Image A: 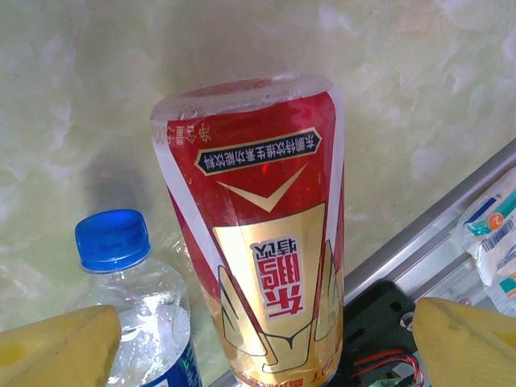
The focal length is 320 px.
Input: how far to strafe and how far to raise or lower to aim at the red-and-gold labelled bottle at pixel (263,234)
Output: 0.1 centimeters to the left, 1.5 centimeters up.
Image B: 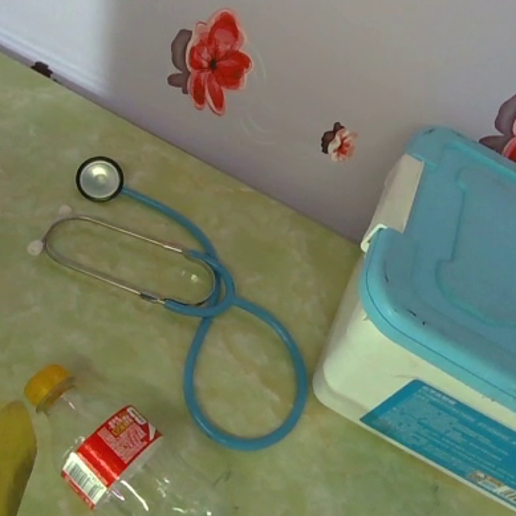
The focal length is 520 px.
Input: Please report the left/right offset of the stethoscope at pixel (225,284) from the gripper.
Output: 5.5 centimeters to the left.
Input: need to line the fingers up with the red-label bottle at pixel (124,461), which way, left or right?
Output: Left.
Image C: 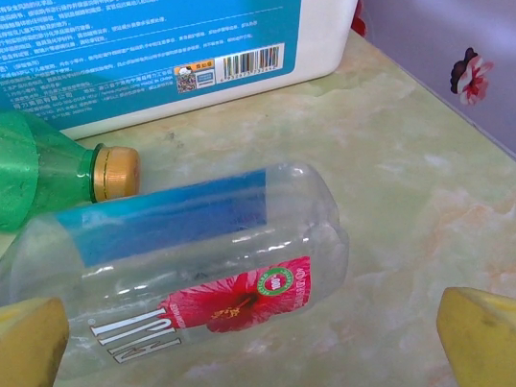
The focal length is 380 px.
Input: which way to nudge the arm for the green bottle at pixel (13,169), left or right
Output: Left.
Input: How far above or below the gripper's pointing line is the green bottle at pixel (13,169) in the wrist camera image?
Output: 0.2 centimeters up.
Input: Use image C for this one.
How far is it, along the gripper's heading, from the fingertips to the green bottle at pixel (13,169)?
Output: 7.7 centimeters.
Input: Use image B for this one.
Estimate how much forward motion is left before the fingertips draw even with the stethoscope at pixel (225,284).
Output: 36.1 centimeters.
